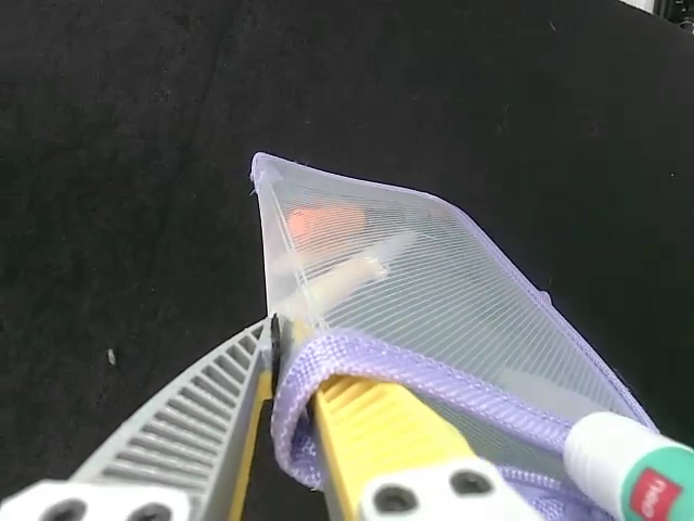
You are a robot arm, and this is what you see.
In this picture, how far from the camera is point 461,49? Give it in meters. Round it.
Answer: ~0.31 m
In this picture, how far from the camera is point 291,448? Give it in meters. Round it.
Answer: ~0.12 m
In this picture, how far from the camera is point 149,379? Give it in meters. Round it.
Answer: ~0.25 m
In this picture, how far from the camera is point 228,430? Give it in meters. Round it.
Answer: ~0.09 m
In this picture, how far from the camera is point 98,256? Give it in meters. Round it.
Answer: ~0.25 m
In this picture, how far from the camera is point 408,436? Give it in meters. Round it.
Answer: ~0.10 m
